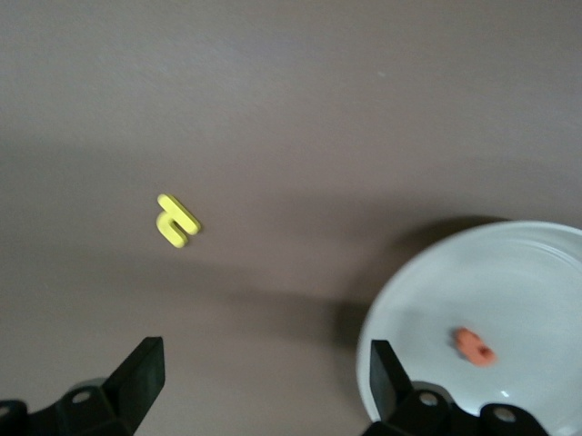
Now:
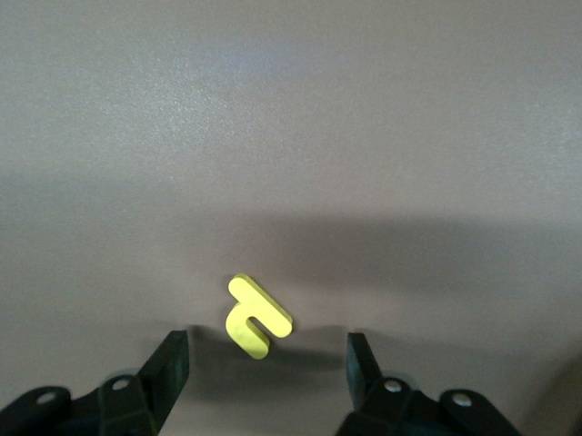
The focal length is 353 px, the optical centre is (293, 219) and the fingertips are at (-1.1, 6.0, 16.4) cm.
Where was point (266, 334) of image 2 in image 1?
[183, 232]
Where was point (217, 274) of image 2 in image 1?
[151, 193]
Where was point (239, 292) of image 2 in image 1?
[165, 204]
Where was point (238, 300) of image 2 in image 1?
[165, 209]
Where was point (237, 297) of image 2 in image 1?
[164, 208]
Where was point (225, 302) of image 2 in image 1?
[156, 210]
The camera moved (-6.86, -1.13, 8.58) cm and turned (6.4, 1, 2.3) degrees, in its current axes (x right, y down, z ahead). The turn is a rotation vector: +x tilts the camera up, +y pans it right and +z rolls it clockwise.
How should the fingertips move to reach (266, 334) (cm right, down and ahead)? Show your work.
Same point in image 1: (183, 232)
Lens distortion: small
Without the rotation = (183, 232) rotated by (-6.4, -1, -2.3) degrees = (176, 277)
Disparity in x = 176 - 266 = -90 px
Pixels from centre = 176 - 293 = -117 px
Depth = (focal length * move right - pixels from centre * move ahead) / disparity = (353 * (-6.86) - (-117) * 8.58) / (-90) = (-2421.58 - (-1003.86)) / (-90) = -1417.72 / (-90) = 15.8 cm
Right of the camera = (x - centre x) * depth / focal length = (266 - 293) * 15.8 / 353 = -1.2 cm
Down from the camera = (y - centre y) * depth / focal length = (334 - 219) * 15.8 / 353 = 5.1 cm
Offset = (right, down, depth) - fingertips = (-1.2, 5.1, 15.8) - (-1.1, 6.0, 16.4) = (-0.1, -0.9, -0.6) cm
Would the fingertips close on that exact spot? yes
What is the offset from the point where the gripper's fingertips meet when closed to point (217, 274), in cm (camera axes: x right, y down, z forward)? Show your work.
Same point in image 1: (151, 193)
Lens distortion: small
Without the rotation = (151, 193) rotated by (-6.4, -1, -2.3) degrees = (144, 238)
Disparity in x = 144 - 217 = -73 px
Pixels from centre = 144 - 293 = -149 px
Depth = (focal length * move right - pixels from centre * move ahead) / disparity = (353 * (-6.86) - (-149) * 8.58) / (-73) = (-2421.58 - (-1278.42)) / (-73) = -1143.16 / (-73) = 15.7 cm
Right of the camera = (x - centre x) * depth / focal length = (217 - 293) * 15.7 / 353 = -3.4 cm
Down from the camera = (y - centre y) * depth / focal length = (274 - 219) * 15.7 / 353 = 2.4 cm
Offset = (right, down, depth) - fingertips = (-3.4, 2.4, 15.7) - (-1.1, 6.0, 16.4) = (-2.3, -3.6, -0.7) cm
Would the fingertips close on that exact spot? no
